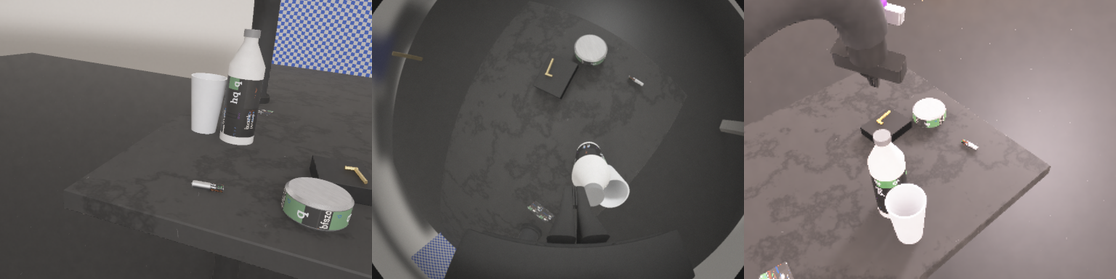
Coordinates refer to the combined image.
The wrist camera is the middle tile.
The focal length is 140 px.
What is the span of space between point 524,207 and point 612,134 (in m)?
0.373

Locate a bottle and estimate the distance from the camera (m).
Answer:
[591,172], 0.199 m

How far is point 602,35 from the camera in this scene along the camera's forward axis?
0.306 metres

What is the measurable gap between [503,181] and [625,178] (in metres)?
0.390

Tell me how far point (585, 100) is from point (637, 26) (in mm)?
1251

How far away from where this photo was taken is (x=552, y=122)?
0.374 m

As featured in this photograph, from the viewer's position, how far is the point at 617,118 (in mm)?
341

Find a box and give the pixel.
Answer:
[559, 77]

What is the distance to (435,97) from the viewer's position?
137.3 cm

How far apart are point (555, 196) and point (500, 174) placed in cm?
19.7

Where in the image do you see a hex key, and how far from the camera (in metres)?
(548, 68), 0.321 metres

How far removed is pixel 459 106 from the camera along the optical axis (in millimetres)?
1298

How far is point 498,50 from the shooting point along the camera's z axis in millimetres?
366

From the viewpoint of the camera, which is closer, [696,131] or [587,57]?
[587,57]

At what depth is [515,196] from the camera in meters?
0.441

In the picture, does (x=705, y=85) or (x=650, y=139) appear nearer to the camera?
(x=650, y=139)

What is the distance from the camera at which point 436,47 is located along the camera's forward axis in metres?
1.266

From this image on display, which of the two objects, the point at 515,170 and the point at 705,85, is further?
the point at 705,85

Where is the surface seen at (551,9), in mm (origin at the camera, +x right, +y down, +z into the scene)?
(-22, -421, 312)

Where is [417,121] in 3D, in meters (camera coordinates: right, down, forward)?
(-2.520, -0.327, 1.566)

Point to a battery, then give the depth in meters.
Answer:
(635,80), 0.305 meters

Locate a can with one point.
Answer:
(591, 49)

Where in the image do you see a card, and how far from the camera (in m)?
[540,211], 0.432 m
